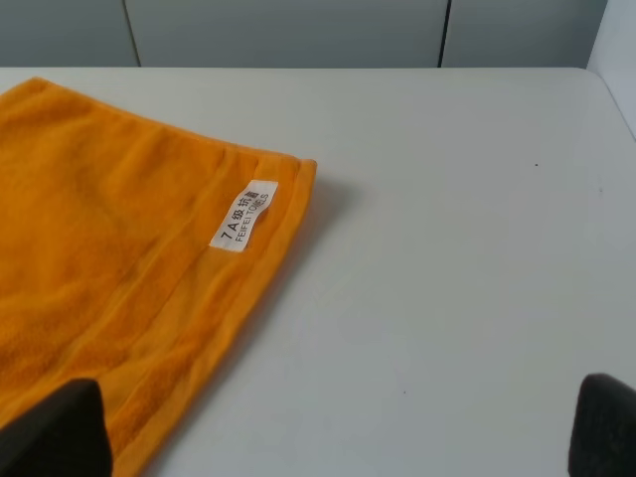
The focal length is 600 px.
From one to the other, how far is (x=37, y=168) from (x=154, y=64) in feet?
1.058

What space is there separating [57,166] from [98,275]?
0.134m

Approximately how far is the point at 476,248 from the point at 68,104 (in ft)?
1.309

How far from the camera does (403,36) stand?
0.751m

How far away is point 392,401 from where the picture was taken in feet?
1.303

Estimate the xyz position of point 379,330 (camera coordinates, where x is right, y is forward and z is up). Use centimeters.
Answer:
(4.2, 43.3, -6.5)

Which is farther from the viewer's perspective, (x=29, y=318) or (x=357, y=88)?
(x=357, y=88)

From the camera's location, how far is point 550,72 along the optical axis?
66.2 cm

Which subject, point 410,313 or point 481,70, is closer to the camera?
point 410,313

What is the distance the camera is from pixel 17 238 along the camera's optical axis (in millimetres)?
468

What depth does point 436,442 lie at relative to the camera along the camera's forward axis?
1.241 feet

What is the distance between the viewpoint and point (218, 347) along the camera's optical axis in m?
0.401

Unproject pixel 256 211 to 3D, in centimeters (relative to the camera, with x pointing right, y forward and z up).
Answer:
(-5.0, 47.6, 2.3)

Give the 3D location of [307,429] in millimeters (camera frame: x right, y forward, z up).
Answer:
(-8, 384, -120)

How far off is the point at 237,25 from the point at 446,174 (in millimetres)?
357

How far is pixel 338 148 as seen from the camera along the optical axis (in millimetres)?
573

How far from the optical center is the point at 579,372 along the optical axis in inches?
16.19

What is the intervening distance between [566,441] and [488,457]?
0.050 m

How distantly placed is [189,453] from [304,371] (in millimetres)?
89

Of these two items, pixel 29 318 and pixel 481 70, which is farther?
pixel 481 70

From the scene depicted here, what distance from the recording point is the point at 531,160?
559 millimetres
